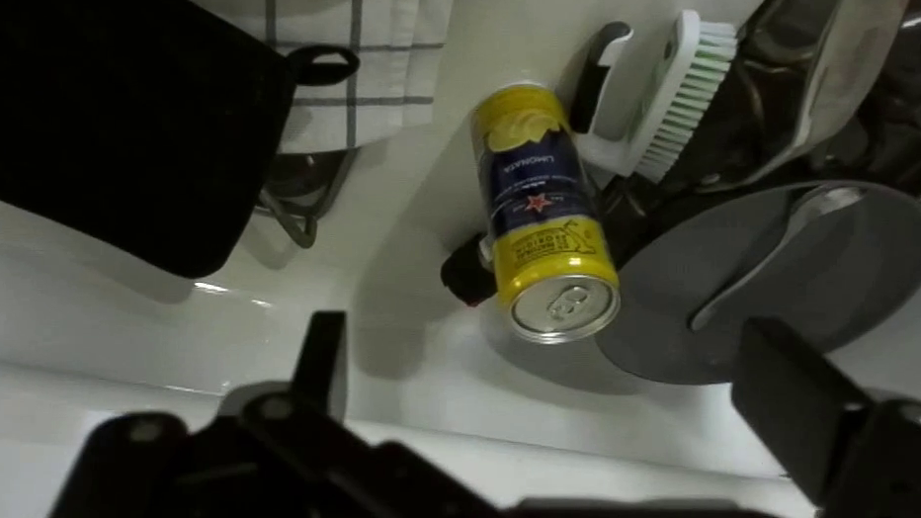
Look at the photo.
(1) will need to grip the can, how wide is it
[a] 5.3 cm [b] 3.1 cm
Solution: [a]
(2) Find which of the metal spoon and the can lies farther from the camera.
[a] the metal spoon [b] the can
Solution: [a]
